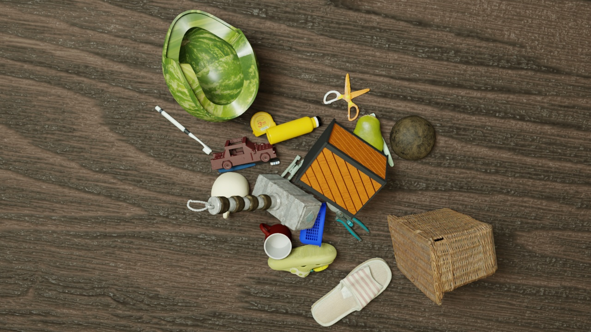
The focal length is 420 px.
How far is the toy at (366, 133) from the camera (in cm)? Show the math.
Edges: (355, 125), (383, 144)
Real span across the line of sight ≈ 8.9 cm
Span in the image = √((383 - 355)² + (144 - 125)²) = 34 px
Distance from the camera = focal length · real span / span in the image = 420 · 8.9 / 34 = 109.9 cm
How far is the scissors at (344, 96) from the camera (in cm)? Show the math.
Edges: (325, 93), (358, 115)
Real span across the line of sight ≈ 10.4 cm
Span in the image = √((358 - 325)² + (115 - 93)²) = 40 px
Distance from the camera = focal length · real span / span in the image = 420 · 10.4 / 40 = 109.2 cm
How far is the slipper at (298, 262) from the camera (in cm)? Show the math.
Edges: (274, 269), (334, 246)
Real span across the line of sight ≈ 17.6 cm
Span in the image = √((334 - 274)² + (269 - 246)²) = 64 px
Distance from the camera = focal length · real span / span in the image = 420 · 17.6 / 64 = 115.5 cm
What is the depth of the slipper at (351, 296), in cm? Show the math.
Edges: (316, 322), (386, 263)
Real span across the line of sight ≈ 25.8 cm
Span in the image = √((386 - 316)² + (322 - 263)²) = 92 px
Distance from the camera = focal length · real span / span in the image = 420 · 25.8 / 92 = 117.8 cm
